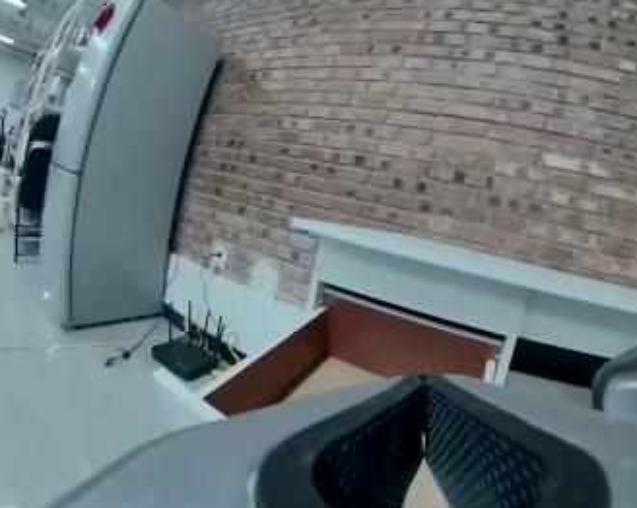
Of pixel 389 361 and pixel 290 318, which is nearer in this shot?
pixel 389 361

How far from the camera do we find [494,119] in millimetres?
771

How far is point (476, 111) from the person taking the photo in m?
0.803

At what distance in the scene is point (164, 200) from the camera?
1530 millimetres

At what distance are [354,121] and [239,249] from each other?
753 mm

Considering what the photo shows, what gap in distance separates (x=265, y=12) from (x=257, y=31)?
132mm

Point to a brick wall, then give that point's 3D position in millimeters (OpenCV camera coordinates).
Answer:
(490, 94), at (538, -545, 773)

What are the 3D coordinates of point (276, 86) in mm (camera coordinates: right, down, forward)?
(-230, -762, 1290)

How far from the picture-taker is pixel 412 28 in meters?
0.925

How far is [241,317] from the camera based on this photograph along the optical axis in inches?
53.45

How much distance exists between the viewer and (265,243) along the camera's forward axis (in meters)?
1.304

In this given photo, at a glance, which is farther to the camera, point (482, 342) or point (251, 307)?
point (251, 307)

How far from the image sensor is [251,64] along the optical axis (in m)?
1.400

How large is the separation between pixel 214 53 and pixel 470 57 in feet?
4.358

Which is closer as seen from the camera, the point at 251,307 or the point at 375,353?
the point at 375,353

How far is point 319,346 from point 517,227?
2.236 ft

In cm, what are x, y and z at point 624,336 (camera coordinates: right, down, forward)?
(39.0, 12.6, 24.4)

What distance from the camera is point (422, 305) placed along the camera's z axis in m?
0.395
